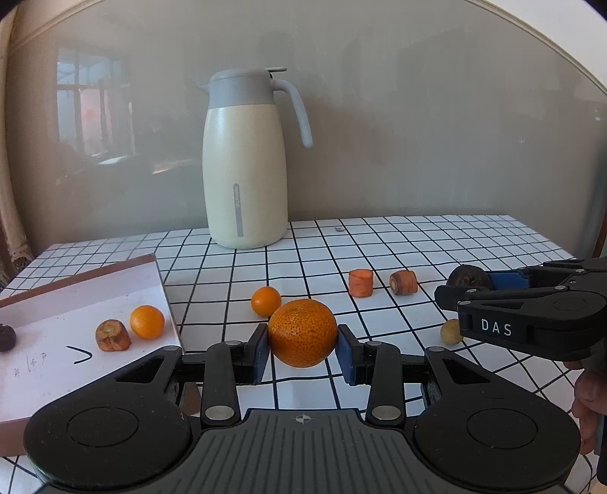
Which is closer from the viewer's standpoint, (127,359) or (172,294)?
(127,359)

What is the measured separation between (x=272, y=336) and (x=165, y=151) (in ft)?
1.584

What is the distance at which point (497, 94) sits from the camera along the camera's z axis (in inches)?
18.61

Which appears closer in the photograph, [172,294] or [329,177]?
[172,294]

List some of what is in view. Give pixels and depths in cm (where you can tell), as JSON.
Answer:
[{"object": "carrot stub", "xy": [112, 334], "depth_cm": 22.4}, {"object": "dark fruit", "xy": [6, 337]}, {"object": "brown tray", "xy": [155, 275]}, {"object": "tall cream thermos jug", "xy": [245, 167], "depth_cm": 37.6}, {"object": "large orange mandarin", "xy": [302, 333], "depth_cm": 13.2}]

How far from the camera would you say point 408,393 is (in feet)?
0.659

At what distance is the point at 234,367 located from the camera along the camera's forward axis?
0.097 metres

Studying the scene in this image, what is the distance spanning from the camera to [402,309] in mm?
305

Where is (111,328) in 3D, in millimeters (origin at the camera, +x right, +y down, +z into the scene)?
(-191, 66, 230)

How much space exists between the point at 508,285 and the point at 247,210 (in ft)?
1.119

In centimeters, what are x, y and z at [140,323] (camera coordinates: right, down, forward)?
(-16.0, 5.9, 24.0)

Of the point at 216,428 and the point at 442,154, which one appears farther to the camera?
the point at 442,154

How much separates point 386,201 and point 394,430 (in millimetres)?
565

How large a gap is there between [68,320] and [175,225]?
314 mm

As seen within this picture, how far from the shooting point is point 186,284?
351mm

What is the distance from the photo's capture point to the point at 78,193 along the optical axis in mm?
464

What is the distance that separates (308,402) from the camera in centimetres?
20.3

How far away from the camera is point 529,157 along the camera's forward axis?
55.5cm
